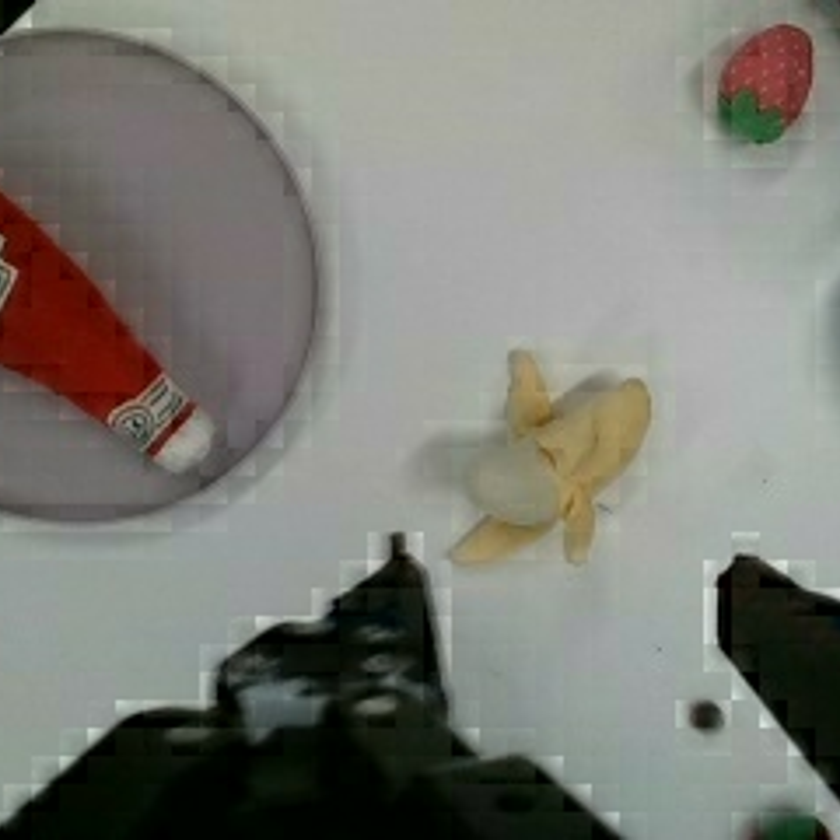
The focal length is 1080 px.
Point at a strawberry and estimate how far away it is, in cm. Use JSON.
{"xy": [768, 82], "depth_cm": 53.1}
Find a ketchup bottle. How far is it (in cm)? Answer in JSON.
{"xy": [15, 299], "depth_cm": 50.2}
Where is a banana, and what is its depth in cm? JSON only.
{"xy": [554, 470], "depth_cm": 55.1}
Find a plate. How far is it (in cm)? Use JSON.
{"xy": [260, 264], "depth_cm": 56.1}
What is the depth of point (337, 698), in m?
0.112
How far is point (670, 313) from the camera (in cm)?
56.9
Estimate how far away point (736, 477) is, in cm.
56.9
